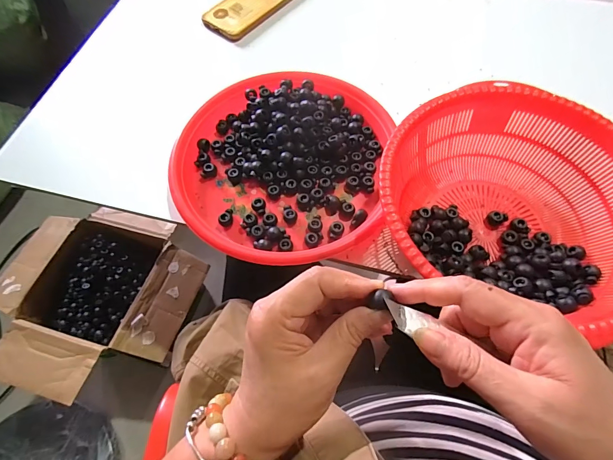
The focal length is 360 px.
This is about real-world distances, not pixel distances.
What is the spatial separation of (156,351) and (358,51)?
1.811ft

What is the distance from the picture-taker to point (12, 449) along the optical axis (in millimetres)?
701

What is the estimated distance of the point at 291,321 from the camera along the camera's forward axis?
0.202 metres

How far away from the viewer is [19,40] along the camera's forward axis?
2.806 ft

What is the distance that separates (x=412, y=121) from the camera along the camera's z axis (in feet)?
1.086

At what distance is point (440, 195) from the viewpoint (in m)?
0.386

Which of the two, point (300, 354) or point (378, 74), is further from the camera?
point (378, 74)

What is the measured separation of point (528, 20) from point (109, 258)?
0.771 meters

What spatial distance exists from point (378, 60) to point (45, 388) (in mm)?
663

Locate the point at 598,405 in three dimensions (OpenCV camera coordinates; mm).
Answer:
(127, 76, 156)

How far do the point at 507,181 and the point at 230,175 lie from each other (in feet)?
1.000

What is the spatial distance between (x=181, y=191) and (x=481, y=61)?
42.2cm

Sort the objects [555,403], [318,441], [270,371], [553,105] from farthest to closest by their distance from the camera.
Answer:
[553,105] → [318,441] → [270,371] → [555,403]

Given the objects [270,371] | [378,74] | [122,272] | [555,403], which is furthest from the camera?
[122,272]

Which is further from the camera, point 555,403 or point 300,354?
point 300,354

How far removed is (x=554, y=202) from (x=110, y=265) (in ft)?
2.224

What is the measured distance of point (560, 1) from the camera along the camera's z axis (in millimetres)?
509

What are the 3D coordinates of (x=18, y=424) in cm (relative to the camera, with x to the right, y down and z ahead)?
(-58.0, 39.1, 72.0)

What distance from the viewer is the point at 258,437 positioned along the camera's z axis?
20.0cm

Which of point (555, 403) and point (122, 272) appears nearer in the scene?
point (555, 403)

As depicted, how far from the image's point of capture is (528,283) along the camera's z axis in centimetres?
31.3

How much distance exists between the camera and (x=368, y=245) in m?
0.375

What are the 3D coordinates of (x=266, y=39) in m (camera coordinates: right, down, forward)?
(-0.057, -0.274, 0.515)
